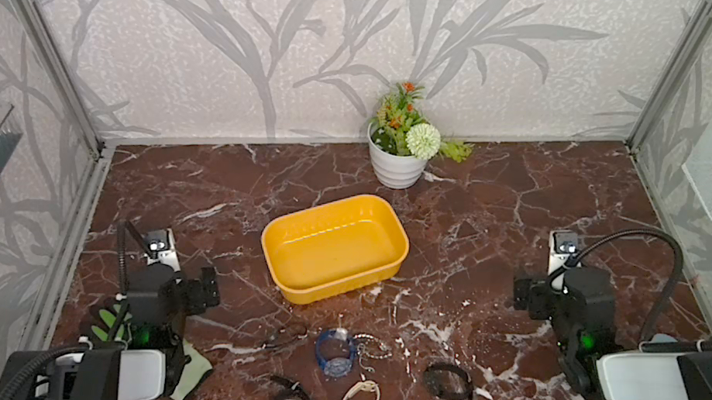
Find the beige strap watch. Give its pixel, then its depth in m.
(362, 395), 0.883 m
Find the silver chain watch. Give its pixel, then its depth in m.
(374, 348), 0.928 m
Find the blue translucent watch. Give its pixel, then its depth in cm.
(334, 367), 89.0 cm
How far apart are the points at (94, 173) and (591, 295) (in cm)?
100.5
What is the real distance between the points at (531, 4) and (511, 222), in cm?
40.4
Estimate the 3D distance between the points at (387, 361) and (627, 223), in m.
0.552
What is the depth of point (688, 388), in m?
0.511
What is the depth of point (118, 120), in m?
1.226
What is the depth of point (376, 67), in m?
1.129
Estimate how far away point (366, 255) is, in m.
1.041
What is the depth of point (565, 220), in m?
1.107
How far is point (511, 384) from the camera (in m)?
0.895
